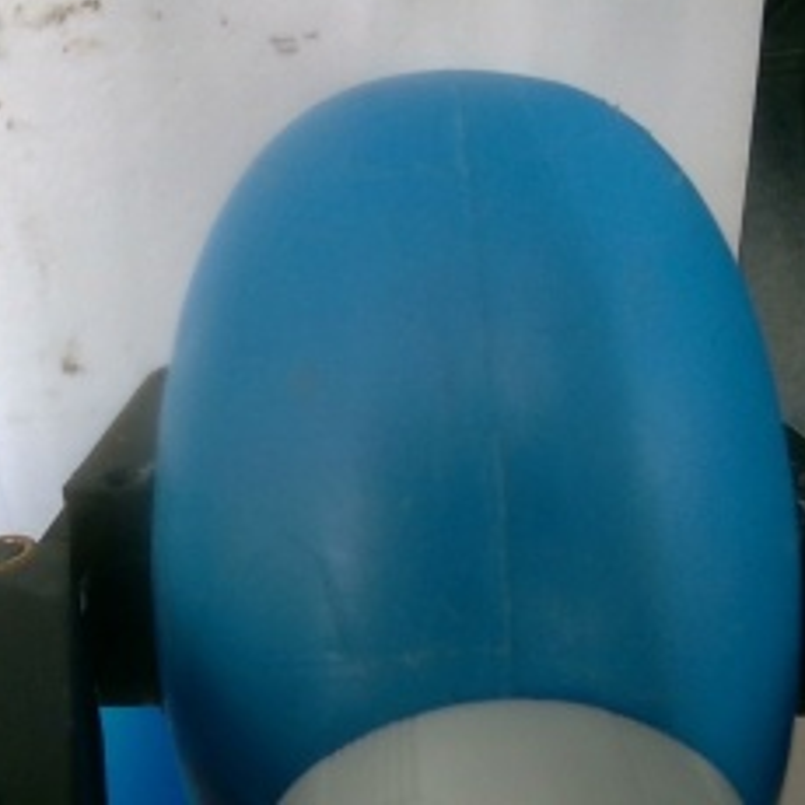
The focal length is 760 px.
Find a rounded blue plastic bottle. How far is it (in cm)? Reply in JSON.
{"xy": [477, 502], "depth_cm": 6.4}
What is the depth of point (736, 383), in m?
0.069
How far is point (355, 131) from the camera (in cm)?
7.8
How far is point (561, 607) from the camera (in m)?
0.062
